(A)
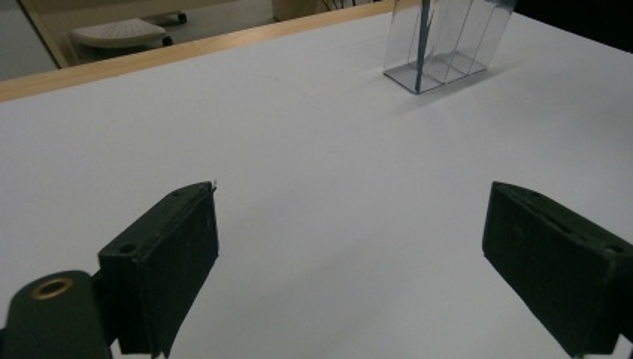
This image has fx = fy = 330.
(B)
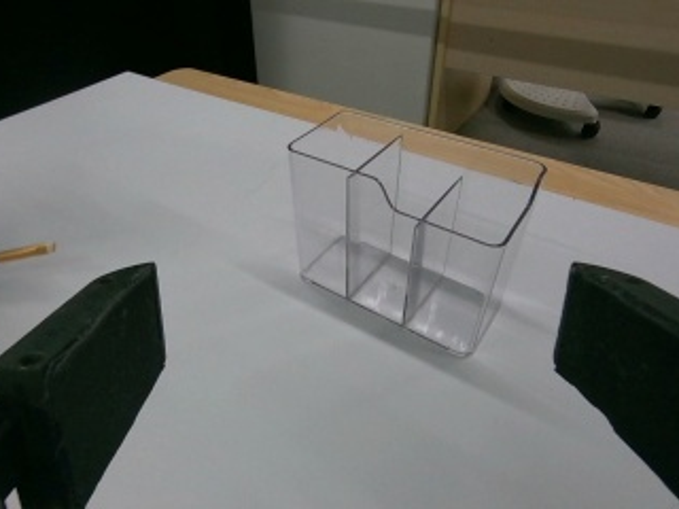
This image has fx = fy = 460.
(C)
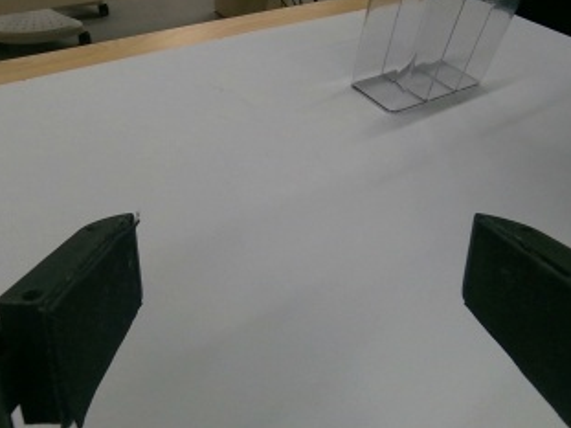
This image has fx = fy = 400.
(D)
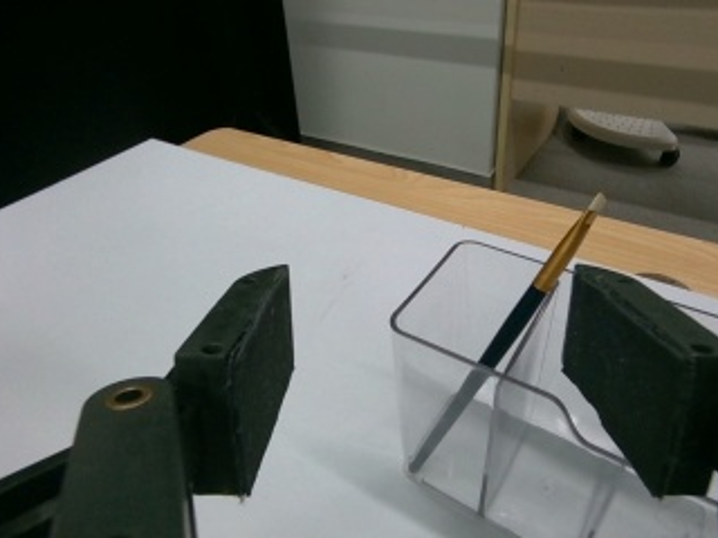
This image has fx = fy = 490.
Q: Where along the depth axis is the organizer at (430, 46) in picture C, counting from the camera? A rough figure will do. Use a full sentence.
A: Relative to the camera, the organizer at (430, 46) in picture C sits at a depth of 32 cm.
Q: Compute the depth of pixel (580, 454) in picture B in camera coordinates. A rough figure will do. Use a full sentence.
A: Looking through the camera, pixel (580, 454) in picture B is about 23 cm away.
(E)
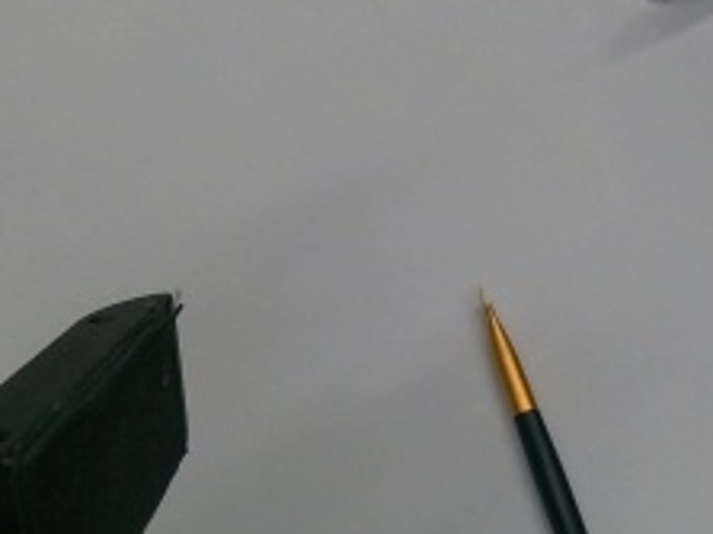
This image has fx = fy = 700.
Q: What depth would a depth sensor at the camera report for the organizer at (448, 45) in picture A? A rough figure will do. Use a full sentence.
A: Seen from the camera, the organizer at (448, 45) in picture A lies at a depth of 32 cm.
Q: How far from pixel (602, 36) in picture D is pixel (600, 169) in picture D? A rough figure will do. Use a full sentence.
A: Measured point to point, pixel (600, 169) in picture D and pixel (602, 36) in picture D are 57 cm apart.
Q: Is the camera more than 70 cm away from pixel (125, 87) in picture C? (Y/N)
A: N
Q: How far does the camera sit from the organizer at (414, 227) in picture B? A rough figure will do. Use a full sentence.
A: The organizer at (414, 227) in picture B lies at roughly 23 cm from the camera.
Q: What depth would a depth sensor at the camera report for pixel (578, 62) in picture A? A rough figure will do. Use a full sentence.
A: Looking through the camera, pixel (578, 62) in picture A is about 42 cm away.
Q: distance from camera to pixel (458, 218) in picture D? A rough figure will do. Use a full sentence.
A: The distance from the camera to pixel (458, 218) in picture D is 43 cm.
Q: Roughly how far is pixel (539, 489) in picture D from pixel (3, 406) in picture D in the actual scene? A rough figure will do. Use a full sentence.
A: The straight-line distance between pixel (539, 489) in picture D and pixel (3, 406) in picture D is 29 cm.
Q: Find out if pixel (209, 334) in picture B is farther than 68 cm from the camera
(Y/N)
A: N
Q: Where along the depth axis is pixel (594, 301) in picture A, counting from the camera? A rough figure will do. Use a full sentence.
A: Pixel (594, 301) in picture A lies at roughly 6 cm from the camera.
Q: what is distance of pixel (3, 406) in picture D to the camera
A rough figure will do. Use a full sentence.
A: The distance from the camera to pixel (3, 406) in picture D comes out to 29 cm.
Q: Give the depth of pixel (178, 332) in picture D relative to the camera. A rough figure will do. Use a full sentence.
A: The estimated depth of pixel (178, 332) in picture D from the camera is 32 cm.
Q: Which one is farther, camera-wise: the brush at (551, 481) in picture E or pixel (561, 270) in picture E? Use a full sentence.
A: Of the pair the brush at (551, 481) in picture E and pixel (561, 270) in picture E, the one farther out is pixel (561, 270) in picture E.
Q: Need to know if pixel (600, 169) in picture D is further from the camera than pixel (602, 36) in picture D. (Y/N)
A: Y
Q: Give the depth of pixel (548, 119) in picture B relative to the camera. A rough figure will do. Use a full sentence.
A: Along the camera's viewing axis, pixel (548, 119) in picture B is 186 cm out.
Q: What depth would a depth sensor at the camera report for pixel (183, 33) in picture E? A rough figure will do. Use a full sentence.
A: The range from the camera to pixel (183, 33) in picture E is 30 cm.
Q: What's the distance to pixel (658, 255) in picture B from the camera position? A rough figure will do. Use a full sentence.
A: Relative to the camera, pixel (658, 255) in picture B sits at a depth of 34 cm.
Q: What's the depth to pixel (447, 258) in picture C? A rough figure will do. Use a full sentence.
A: The z-distance from the camera to pixel (447, 258) in picture C is 25 cm.
